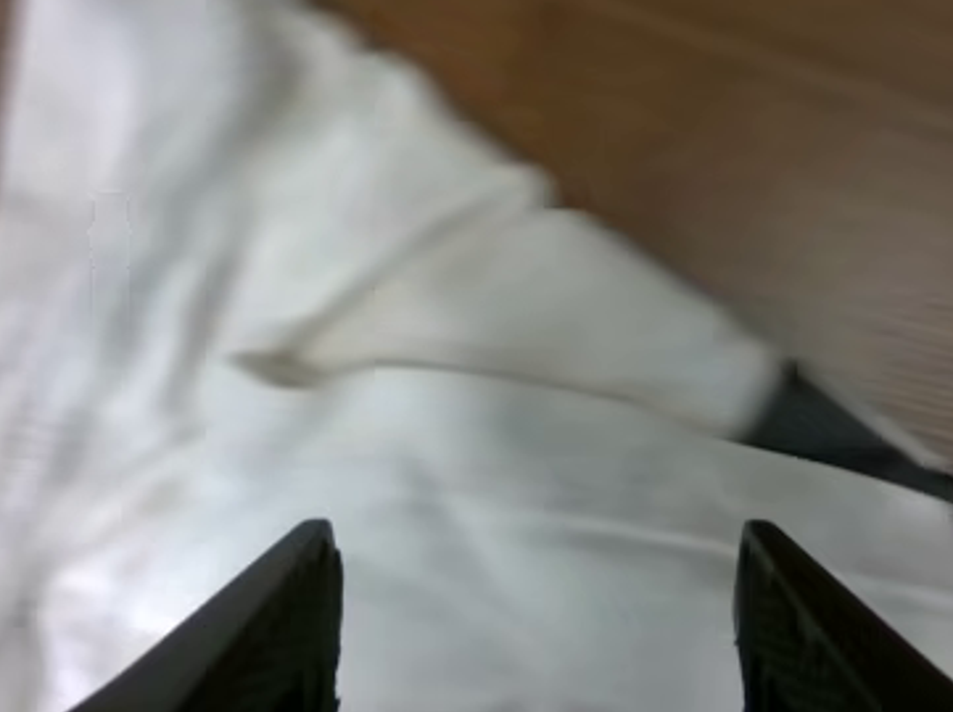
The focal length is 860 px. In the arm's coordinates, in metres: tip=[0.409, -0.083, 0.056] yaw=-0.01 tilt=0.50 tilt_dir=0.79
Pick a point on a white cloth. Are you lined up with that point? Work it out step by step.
White cloth: at (299, 323)
Where the gripper would land: (409, 403)
Gap right in the image: about -0.019 m
Gap up in the image: about 0.016 m
Image right, in the arm's axes = (cos(yaw), sin(yaw)) = (cos(-0.01), sin(-0.01)) = (1.000, -0.010)
Image up, in the arm's axes = (-sin(yaw), cos(yaw)) = (0.010, 1.000)
Move = gap right * image right + gap up * image up = -0.019 * (1.000, -0.010) + 0.016 * (0.010, 1.000) = (-0.019, 0.016) m
New position = tip + move = (0.409, -0.083) + (-0.019, 0.016) = (0.390, -0.067) m
Length of the move = sqrt((-0.019)^2 + 0.016^2) = 0.025 m
Lined up (within 0.02 m)? 0.025 >= 0.02, so no
